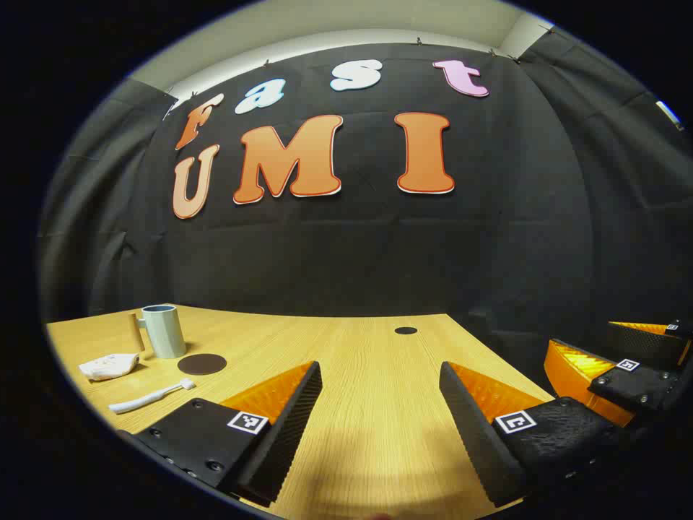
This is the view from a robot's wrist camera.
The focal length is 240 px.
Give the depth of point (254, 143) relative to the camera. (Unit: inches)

28.6 inches from the camera.

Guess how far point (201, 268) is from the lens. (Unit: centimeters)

Looks like 81.4 centimeters.

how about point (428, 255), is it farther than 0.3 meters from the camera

yes

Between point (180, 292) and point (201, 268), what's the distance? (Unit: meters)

Estimated: 0.216 meters.

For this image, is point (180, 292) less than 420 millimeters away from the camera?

no

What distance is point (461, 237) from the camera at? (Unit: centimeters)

About 64.2 centimeters.

